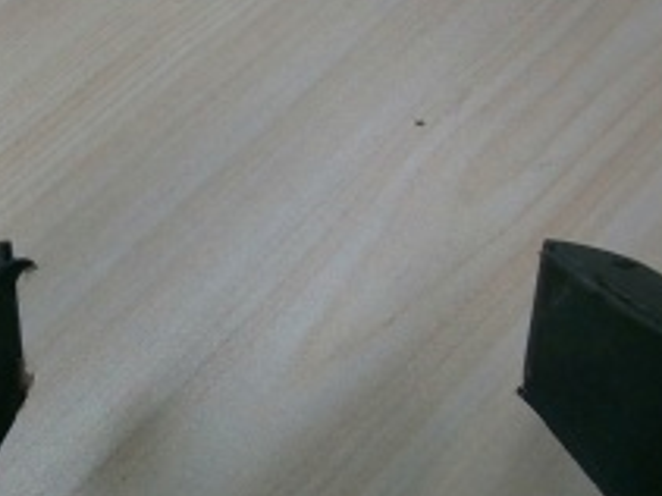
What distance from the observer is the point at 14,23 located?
0.166 m

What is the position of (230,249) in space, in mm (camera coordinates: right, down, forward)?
(-21, 0, 140)

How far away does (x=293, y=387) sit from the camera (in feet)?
0.422

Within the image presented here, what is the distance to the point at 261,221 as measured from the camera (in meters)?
0.143

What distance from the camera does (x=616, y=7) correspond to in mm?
171

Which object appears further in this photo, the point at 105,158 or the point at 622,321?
the point at 105,158

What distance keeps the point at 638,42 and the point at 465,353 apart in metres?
0.087

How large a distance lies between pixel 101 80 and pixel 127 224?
0.135 ft

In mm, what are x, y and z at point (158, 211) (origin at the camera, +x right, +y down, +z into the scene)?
(-37, -8, 143)

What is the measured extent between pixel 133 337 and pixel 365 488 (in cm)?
5.1

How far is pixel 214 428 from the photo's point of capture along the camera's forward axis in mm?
125

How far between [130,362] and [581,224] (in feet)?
0.309

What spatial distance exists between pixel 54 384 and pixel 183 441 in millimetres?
28

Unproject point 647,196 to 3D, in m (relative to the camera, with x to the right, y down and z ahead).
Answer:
(0.063, -0.011, 0.149)

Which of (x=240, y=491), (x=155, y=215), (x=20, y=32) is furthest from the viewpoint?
(x=20, y=32)

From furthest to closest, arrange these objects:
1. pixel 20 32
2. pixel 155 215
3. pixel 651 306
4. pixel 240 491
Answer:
1. pixel 20 32
2. pixel 155 215
3. pixel 240 491
4. pixel 651 306

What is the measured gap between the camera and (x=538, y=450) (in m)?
0.127

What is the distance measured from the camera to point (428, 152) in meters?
0.152

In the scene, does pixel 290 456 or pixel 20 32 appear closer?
pixel 290 456

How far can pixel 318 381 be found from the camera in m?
0.129

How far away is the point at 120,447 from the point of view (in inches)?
4.81

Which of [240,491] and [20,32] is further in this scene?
[20,32]
